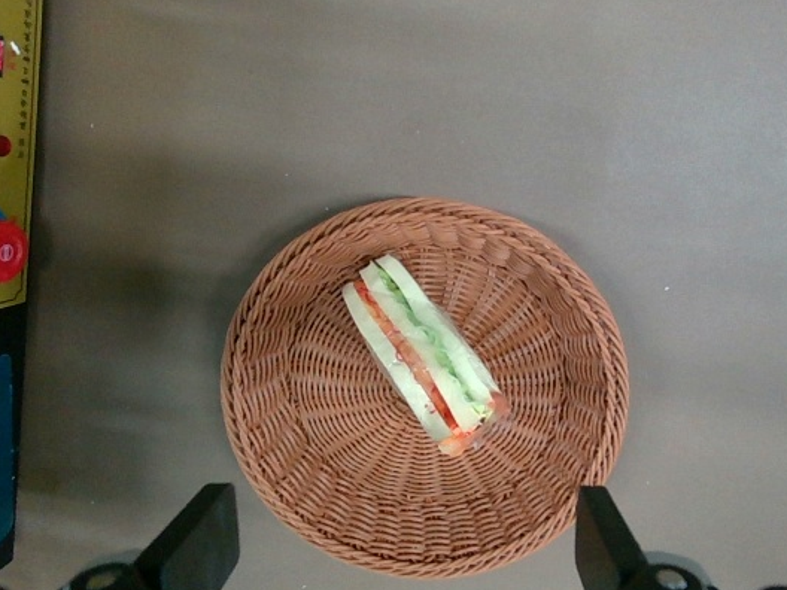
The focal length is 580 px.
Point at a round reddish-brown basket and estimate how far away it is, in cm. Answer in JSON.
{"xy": [301, 435], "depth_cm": 46.8}
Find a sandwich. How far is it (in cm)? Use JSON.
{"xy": [421, 349], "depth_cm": 36.4}
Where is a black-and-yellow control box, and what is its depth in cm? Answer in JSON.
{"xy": [0, 122], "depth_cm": 37.1}
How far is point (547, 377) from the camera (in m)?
0.449
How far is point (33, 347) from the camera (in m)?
0.463
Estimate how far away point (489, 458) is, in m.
0.467
